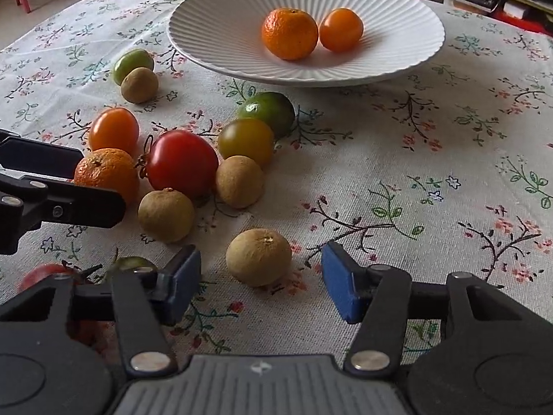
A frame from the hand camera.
> So in this shot, is the white ribbed bowl seen at 402,26 right or left of the red tomato seen at 182,162? Format: JSON
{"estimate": "right"}
> Toward the yellow-green tomato seen at 245,141: must the white ribbed bowl seen at 402,26 shift left or right in the frame? Format: JSON
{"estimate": "left"}
> In terms of the image's left and right, which way does the tangerine go to reach the yellow-green tomato seen at 245,141? Format: JSON
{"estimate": "right"}
> Versus the brown longan, is the orange tomato seen at 114,130 further right or further left in the image? Format: JSON
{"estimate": "left"}
> I'm curious, is the brown longan narrower than 0.49 inches? Format: JSON
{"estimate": false}
> Does moving the white ribbed bowl seen at 402,26 to where the brown longan is mean moving it farther from the camera or closer to the camera? Format: JSON
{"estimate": "closer"}
> In this photo, which way must the orange tomato seen at 114,130 travel vertically to reach the white ribbed bowl seen at 402,26: up or down? Format: JSON
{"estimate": "up"}
